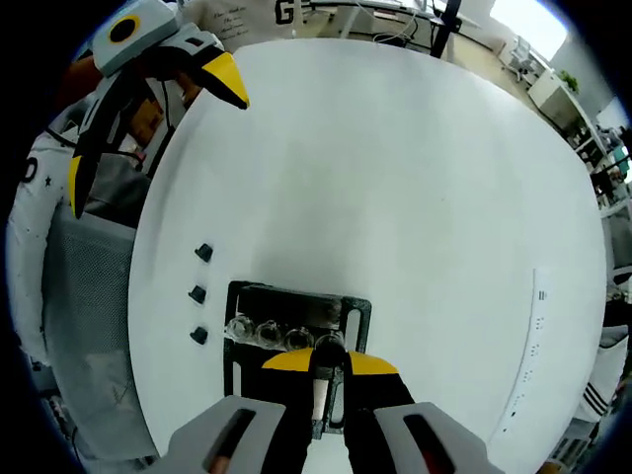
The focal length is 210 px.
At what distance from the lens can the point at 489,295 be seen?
186mm

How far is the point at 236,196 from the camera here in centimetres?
21.1

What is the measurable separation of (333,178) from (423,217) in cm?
10.4

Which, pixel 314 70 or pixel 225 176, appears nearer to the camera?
pixel 225 176

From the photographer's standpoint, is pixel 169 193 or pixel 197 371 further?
pixel 169 193

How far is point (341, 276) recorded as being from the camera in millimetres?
195

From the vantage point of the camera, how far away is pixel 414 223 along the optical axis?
0.202 metres

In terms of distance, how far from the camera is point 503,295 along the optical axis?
0.607 feet

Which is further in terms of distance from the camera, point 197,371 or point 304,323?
point 197,371

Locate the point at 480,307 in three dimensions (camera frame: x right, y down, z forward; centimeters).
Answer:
(17.6, 6.5, 18.5)

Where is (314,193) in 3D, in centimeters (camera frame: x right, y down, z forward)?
(-1.1, -5.9, 20.9)

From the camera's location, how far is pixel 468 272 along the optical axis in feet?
0.629

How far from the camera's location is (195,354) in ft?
0.602

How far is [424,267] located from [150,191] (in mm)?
372

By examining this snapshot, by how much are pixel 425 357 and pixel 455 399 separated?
0.087 m

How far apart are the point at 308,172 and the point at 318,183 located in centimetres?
1.8

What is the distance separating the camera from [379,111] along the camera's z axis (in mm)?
228
